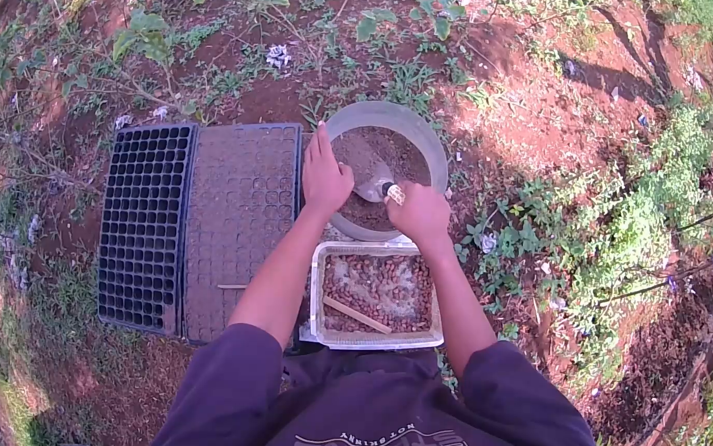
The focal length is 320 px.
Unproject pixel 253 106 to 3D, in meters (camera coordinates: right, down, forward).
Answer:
(-0.536, -0.600, 1.509)

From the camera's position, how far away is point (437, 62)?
1593 millimetres

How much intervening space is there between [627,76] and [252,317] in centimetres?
331.1

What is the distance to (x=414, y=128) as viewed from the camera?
0.59m

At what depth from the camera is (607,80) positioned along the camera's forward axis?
182.8 cm

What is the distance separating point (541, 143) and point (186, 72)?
7.319 ft

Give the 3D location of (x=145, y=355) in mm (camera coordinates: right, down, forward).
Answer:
(-1151, 752, 1361)

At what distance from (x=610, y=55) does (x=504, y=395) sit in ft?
10.36

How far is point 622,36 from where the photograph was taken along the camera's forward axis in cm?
194.5

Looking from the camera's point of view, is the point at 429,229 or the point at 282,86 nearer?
the point at 429,229

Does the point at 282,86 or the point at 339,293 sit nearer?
the point at 339,293

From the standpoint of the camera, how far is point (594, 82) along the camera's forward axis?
5.845 feet

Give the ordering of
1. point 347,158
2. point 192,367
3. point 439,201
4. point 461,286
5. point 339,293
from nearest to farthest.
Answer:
point 192,367 → point 461,286 → point 439,201 → point 347,158 → point 339,293

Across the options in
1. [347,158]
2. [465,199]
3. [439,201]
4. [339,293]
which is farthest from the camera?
[465,199]

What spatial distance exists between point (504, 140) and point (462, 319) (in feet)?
4.91

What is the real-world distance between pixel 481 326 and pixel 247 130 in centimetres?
65.5

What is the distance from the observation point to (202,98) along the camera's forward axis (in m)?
1.58

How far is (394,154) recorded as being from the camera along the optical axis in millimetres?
669

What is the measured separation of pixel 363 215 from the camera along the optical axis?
25.14 inches

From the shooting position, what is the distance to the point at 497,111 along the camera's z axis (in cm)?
164.6

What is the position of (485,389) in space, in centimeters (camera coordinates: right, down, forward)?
(14.5, 19.0, 30.3)

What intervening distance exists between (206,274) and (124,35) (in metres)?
0.54

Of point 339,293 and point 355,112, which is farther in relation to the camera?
point 339,293
